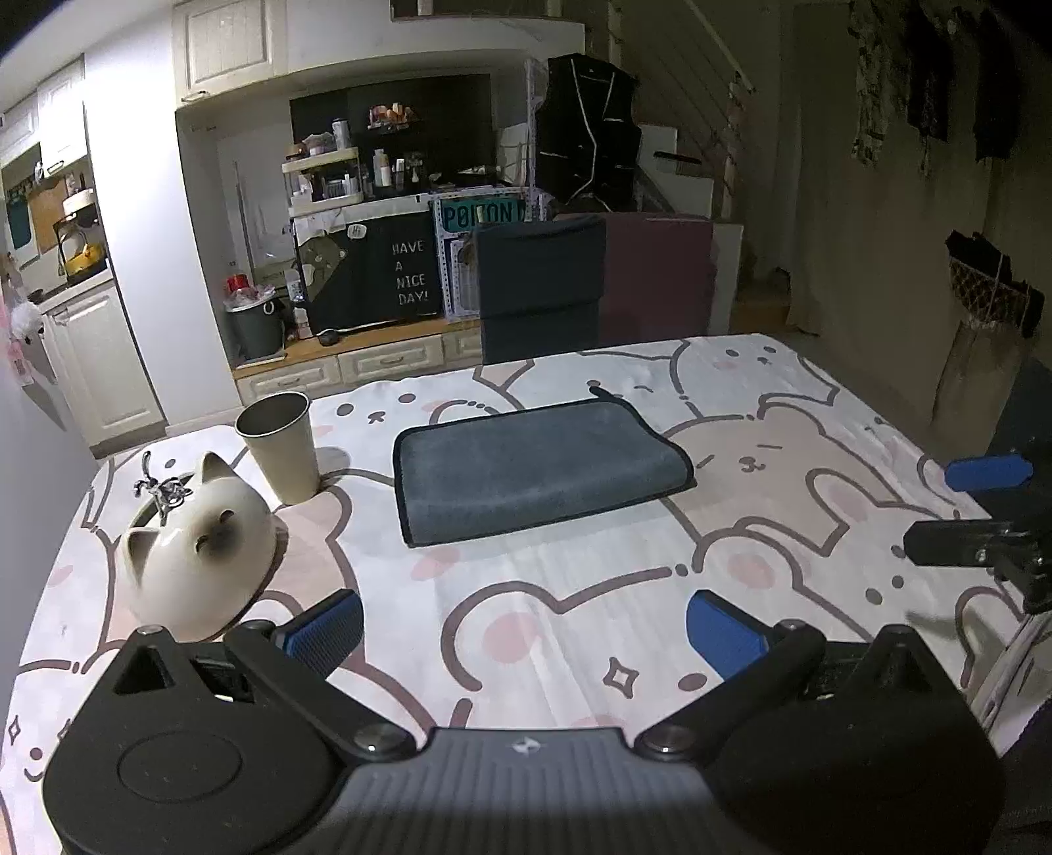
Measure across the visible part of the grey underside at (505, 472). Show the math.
True size ≈ 28.8 cm
Endpoints: (401, 490), (671, 445)
Size in pixels = √((671 − 401)² + (490 − 445)²) = 274 px
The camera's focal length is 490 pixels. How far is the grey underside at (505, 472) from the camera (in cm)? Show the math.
Depth = focal length × true size ÷ size in pixels = 490 × 28.8 ÷ 274 = 51.5 cm
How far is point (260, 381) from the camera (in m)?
1.976
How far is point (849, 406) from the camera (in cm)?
62.8
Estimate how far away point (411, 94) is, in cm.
170.8
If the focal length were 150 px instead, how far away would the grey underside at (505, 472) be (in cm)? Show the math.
Depth = focal length × true size ÷ size in pixels = 150 × 28.8 ÷ 274 = 15.8 cm
